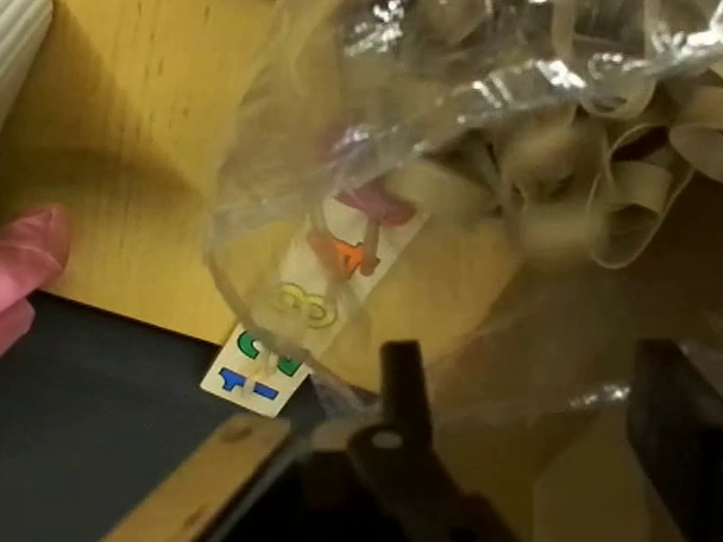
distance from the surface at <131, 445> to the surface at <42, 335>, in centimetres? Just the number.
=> 9
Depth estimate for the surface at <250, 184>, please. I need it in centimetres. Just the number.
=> 16
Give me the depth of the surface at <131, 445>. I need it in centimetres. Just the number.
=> 51
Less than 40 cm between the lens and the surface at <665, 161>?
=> Yes.
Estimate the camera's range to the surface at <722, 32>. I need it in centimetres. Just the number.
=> 14
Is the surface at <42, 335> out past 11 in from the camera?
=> Yes.
